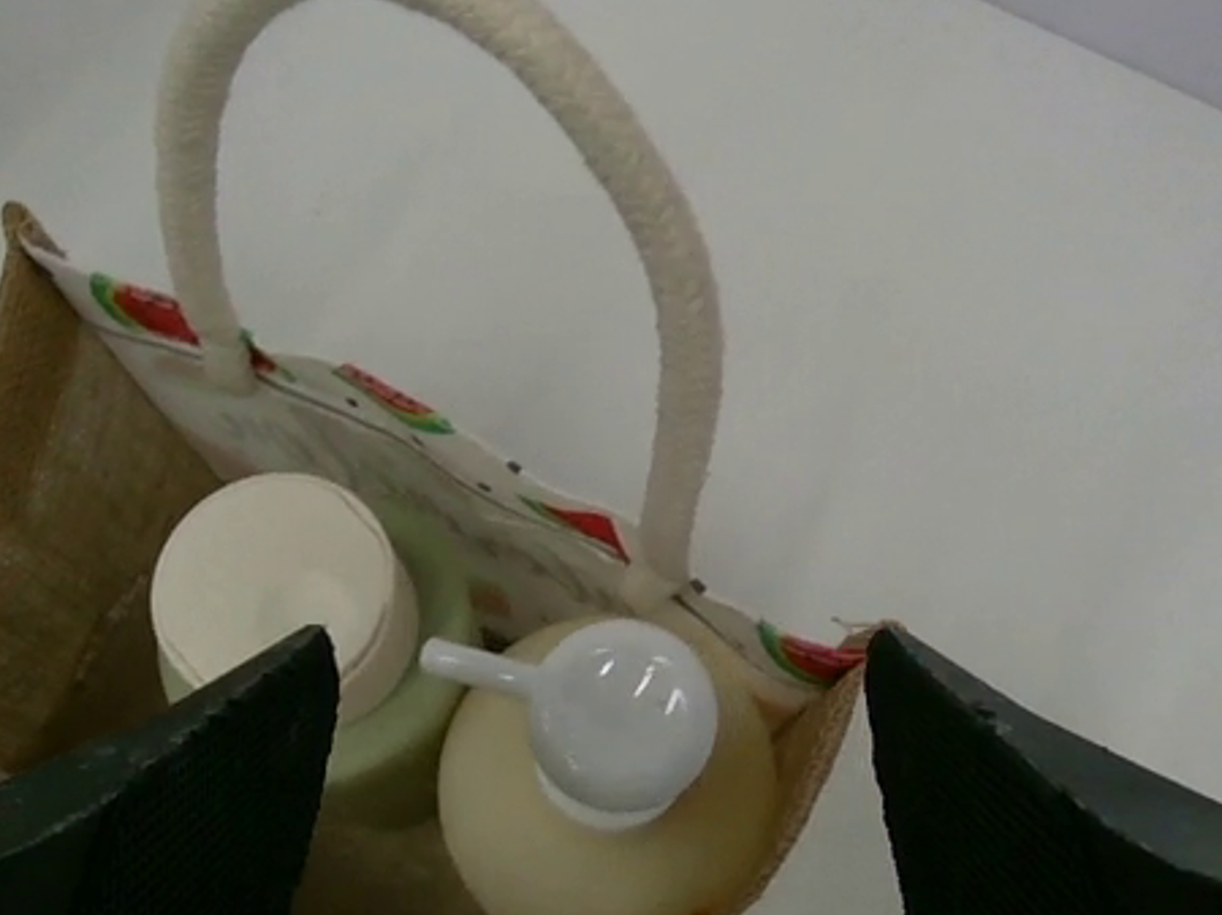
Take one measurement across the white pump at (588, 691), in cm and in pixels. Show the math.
Actual size ≈ 2.7 cm
Endpoints: (532, 747), (654, 628)
Size in pixels = √((654 − 532)² + (747 − 628)²) = 170 px
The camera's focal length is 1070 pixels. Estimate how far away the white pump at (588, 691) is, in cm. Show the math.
Distance = focal length × actual size / size in pixels = 1070 × 2.7 / 170 = 17.0 cm
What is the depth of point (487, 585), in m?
0.309
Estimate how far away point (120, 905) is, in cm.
8.2
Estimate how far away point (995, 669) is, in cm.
36.4
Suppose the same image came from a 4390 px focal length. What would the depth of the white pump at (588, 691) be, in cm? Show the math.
Distance = focal length × actual size / size in pixels = 4390 × 2.7 / 170 = 69.7 cm
